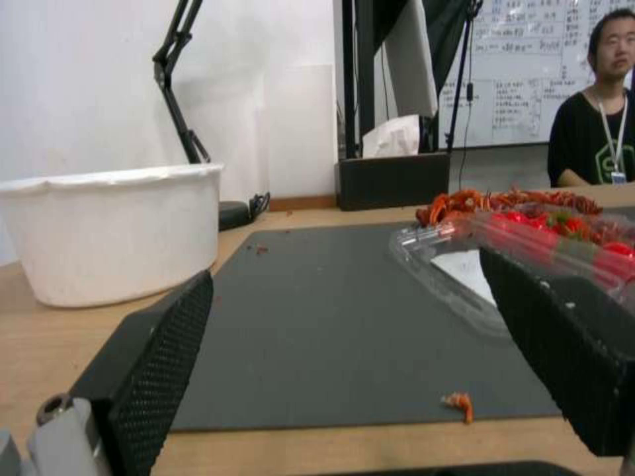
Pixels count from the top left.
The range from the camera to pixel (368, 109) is 85.1 cm.
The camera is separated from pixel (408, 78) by 132.6 cm.
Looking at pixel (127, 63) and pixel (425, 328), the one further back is pixel (127, 63).
